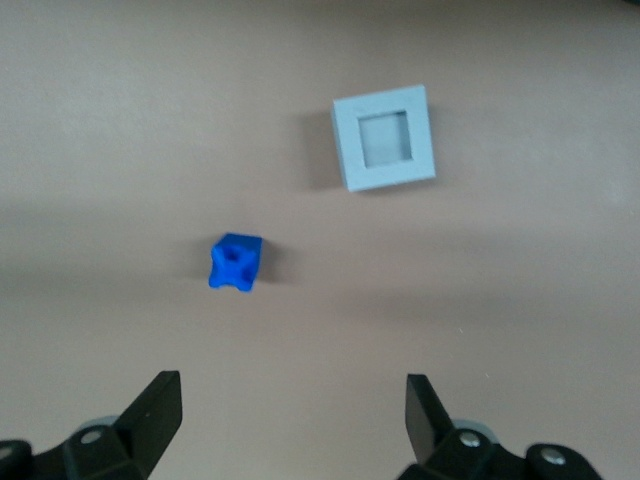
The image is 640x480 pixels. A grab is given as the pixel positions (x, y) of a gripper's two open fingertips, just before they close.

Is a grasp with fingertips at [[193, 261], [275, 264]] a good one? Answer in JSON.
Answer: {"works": true}

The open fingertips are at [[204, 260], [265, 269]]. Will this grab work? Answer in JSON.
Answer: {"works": true}

